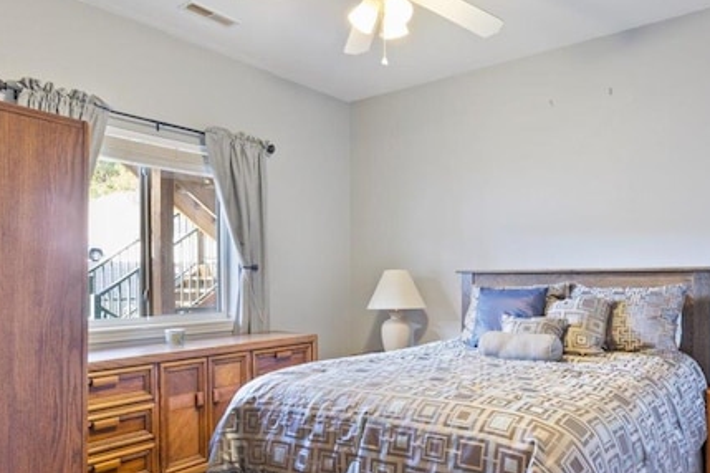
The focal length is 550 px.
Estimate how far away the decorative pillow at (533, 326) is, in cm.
295.9
